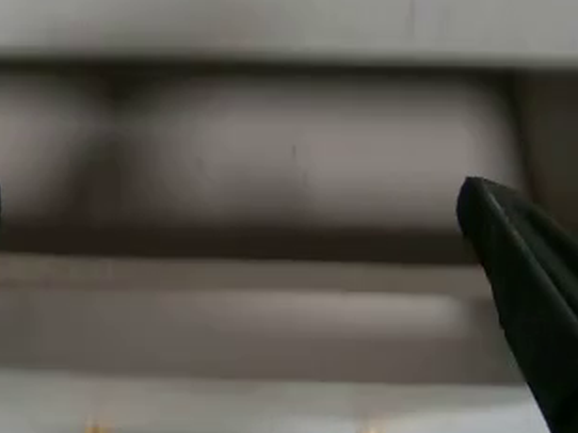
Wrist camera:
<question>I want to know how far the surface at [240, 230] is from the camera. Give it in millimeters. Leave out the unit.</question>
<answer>326</answer>
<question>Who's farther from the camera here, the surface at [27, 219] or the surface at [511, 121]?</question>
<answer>surface at [511, 121]</answer>
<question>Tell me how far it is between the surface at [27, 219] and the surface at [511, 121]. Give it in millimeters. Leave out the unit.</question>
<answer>268</answer>
